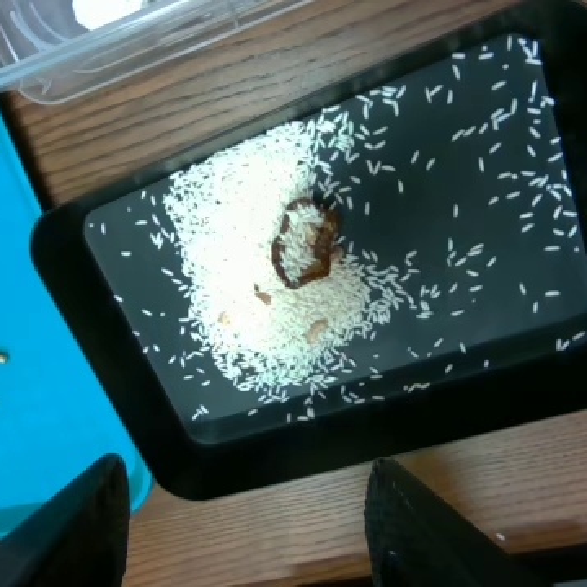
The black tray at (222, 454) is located 251 millimetres from the end effector's fingertips.
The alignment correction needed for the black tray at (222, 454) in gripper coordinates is 15 millimetres left and 162 millimetres down.
